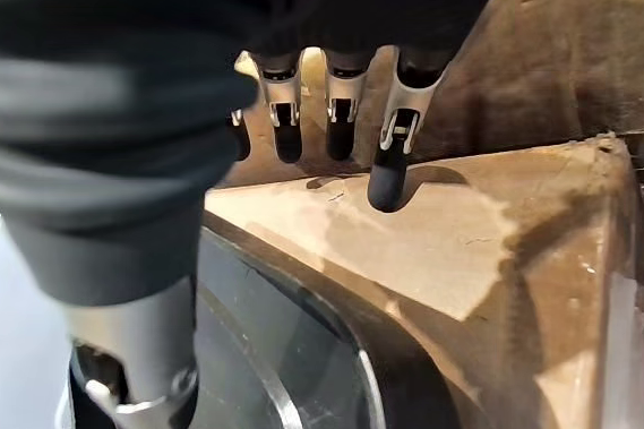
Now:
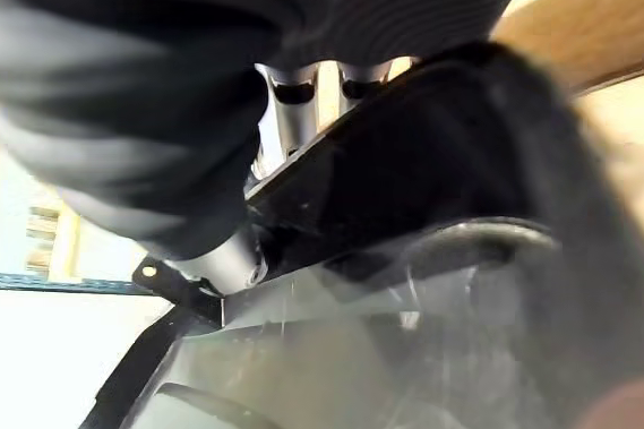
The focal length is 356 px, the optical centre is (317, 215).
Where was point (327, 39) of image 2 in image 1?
on the gripper
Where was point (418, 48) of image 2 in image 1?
on the gripper
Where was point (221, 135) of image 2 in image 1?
on the gripper
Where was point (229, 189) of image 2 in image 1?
on the gripper
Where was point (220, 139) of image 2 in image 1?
on the gripper
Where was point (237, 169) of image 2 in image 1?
on the gripper
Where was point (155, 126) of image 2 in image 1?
on the gripper
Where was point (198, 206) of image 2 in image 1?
on the gripper
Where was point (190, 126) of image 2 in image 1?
on the gripper
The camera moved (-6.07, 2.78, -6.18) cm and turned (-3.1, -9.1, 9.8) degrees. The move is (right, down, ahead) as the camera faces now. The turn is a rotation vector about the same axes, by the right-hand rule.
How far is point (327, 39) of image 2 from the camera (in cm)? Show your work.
In image 1: it moves with the camera, so can't triangulate
Depth: about 7.4 cm
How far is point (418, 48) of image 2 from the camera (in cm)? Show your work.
In image 1: it moves with the camera, so can't triangulate
Depth: about 8.1 cm
